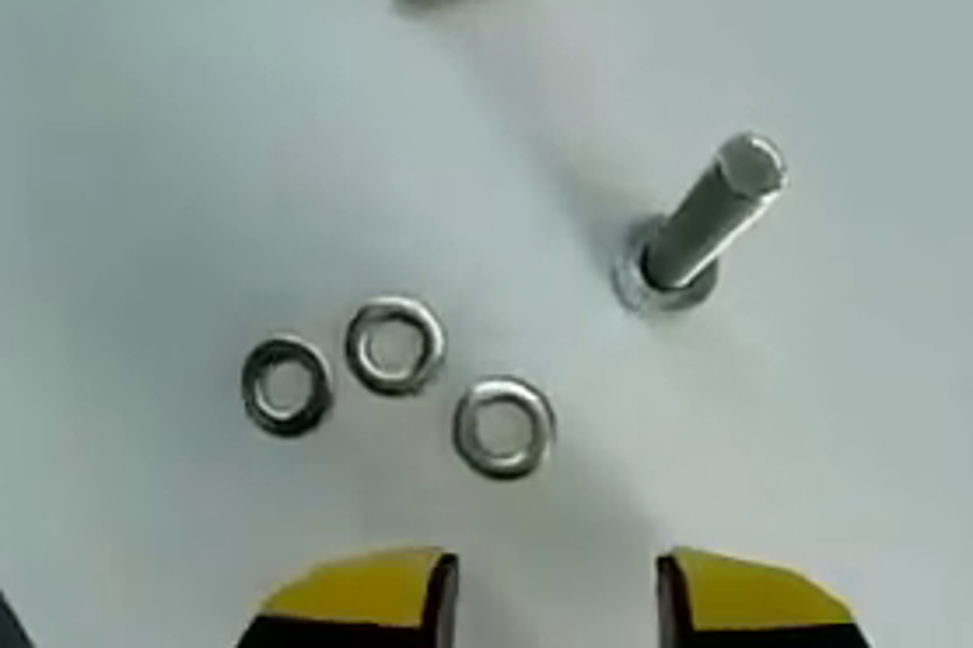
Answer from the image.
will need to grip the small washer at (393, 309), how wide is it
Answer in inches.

Maybe 0.7 in.

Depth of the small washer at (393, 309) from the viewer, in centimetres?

Depth: 14.3 cm.

